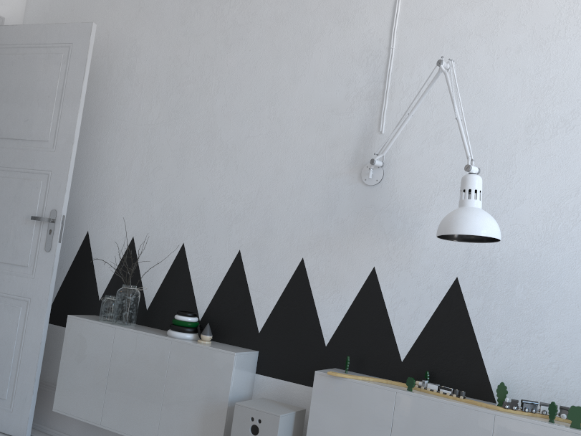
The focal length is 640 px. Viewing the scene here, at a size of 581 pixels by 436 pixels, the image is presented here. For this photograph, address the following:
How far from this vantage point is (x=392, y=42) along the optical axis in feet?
8.39

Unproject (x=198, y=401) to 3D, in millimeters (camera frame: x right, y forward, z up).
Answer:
(-372, 2550, -743)

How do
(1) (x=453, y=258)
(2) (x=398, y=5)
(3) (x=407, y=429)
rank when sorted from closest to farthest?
(3) (x=407, y=429), (1) (x=453, y=258), (2) (x=398, y=5)

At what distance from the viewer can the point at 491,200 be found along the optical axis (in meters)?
2.28

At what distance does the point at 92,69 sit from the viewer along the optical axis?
134 inches

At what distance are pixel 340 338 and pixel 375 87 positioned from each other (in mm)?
1008

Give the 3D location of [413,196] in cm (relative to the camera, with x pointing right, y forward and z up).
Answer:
(47, 243, 8)

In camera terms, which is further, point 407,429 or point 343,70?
point 343,70

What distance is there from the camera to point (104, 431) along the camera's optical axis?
9.71ft

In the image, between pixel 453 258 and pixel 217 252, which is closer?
pixel 453 258

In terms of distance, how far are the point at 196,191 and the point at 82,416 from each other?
115 centimetres

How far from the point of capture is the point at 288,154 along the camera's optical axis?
8.93 feet

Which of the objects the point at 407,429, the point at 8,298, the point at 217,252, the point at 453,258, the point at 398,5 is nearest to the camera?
the point at 407,429

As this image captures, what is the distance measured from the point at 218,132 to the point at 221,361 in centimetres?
105

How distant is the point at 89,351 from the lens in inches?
113

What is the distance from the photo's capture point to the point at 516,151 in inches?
89.2

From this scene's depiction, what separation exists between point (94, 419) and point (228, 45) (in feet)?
5.93

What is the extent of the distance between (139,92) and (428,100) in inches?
59.0

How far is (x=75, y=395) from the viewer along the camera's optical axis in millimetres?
2879

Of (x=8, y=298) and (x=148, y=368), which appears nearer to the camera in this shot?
(x=148, y=368)

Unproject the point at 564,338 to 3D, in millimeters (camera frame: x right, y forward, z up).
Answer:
(902, 2103, -395)

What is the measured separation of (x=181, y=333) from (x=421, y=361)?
1010mm

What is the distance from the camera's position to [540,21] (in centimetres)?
230
